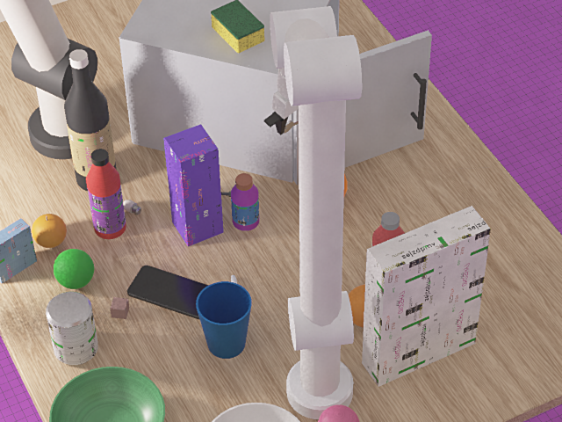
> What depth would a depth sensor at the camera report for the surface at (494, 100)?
412 centimeters
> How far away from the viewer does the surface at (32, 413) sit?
346 centimeters
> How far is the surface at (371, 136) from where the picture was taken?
278 centimeters
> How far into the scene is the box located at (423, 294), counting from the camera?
236 centimeters
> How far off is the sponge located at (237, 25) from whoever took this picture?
263 centimeters
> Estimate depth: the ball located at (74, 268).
258 centimeters
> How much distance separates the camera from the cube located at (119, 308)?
256 centimeters
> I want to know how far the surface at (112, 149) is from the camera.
274 centimeters
